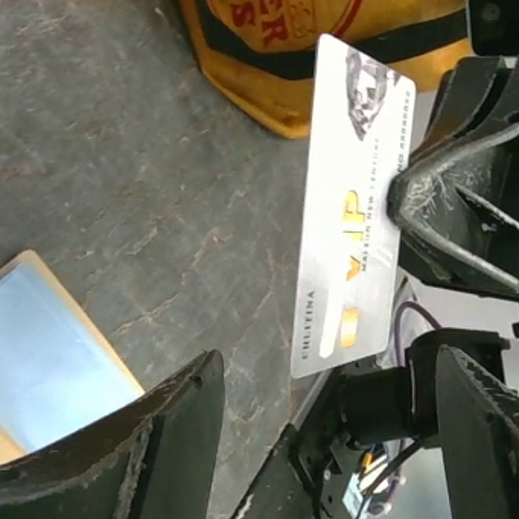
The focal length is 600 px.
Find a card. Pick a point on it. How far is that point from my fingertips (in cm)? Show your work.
Where the fingertips would meet: pixel (328, 368), depth ~ 14.9 cm
Card: pixel (362, 98), depth ~ 16.2 cm
Forward = object depth - fingertip depth = 16.2 - 14.9 = 1.3 cm
Right of the fingertips ~ 0.9 cm
Down from the fingertips ~ -7.2 cm
Distance = sqrt(forward**2 + right**2 + down**2) = sqrt(1.3**2 + 0.9**2 + (-7.2)**2) = 7.4 cm
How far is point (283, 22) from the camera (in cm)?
44.7
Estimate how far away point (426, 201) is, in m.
0.19
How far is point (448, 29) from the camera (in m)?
0.41
